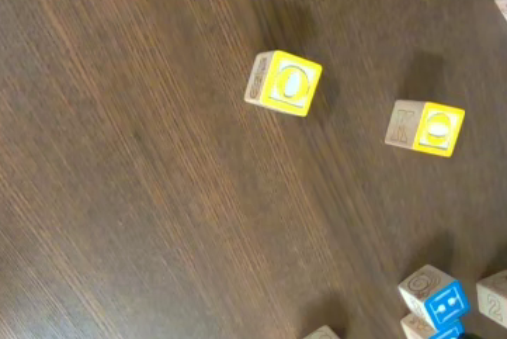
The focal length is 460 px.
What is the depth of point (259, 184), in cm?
30.4
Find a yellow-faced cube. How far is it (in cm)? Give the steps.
Position in the image: (284, 78)
Edges: (252, 73), (314, 91)
Apparent span = sqrt((314 - 252)^2 + (91 - 73)^2) = 65 px
Real span: about 3.8 cm
Depth = focal length * real span / apparent span = 460 * 3.8 / 65 = 26.9 cm
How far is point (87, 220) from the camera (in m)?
0.287
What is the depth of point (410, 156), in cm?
32.2
